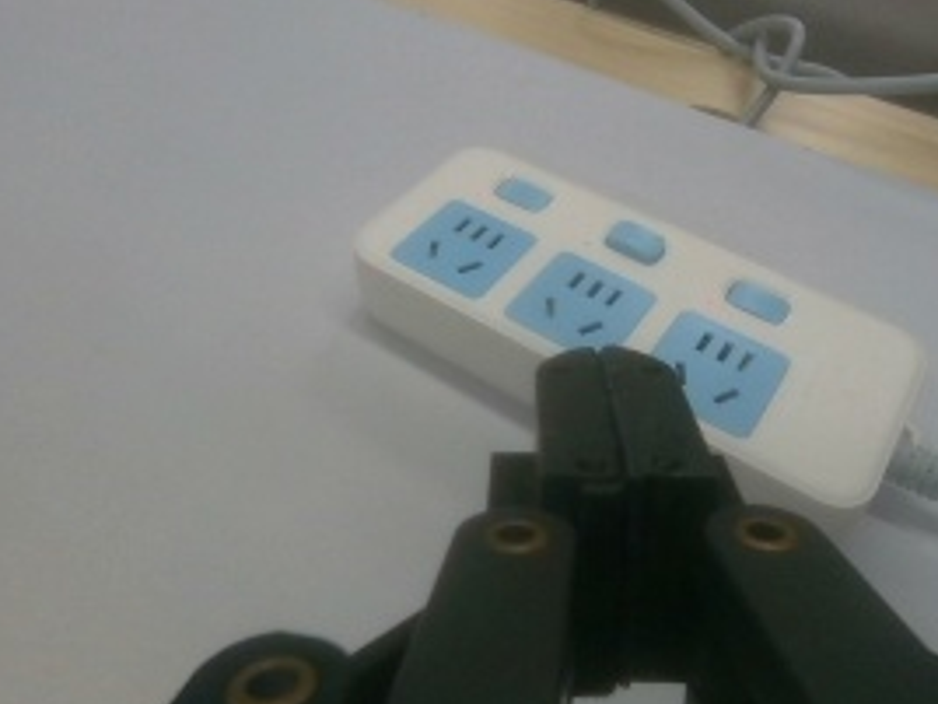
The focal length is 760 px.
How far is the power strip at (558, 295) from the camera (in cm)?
22.1
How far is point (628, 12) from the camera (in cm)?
45.5
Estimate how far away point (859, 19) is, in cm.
171.8
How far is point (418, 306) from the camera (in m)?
0.229
